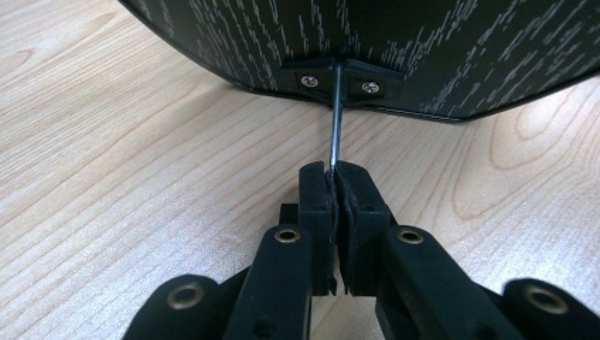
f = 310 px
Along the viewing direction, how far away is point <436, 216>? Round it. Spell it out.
Eleven centimetres
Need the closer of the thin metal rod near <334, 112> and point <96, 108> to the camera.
The thin metal rod near <334, 112>
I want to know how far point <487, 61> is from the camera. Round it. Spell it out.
Nine centimetres
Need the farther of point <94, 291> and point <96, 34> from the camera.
Point <96, 34>
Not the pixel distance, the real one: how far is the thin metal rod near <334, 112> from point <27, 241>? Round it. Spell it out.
Twelve centimetres
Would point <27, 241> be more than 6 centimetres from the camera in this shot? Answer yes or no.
Yes
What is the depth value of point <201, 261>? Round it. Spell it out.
Ten centimetres
